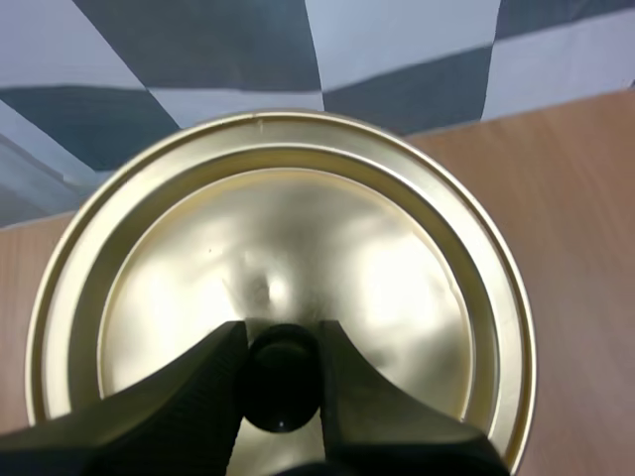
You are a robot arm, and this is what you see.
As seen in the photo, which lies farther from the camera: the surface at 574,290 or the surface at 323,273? The surface at 574,290
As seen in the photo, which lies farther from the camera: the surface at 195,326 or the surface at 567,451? The surface at 567,451
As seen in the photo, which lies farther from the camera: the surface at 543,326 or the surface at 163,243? The surface at 543,326
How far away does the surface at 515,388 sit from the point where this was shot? 5.2 inches
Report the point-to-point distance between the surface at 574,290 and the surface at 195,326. 12.9 inches
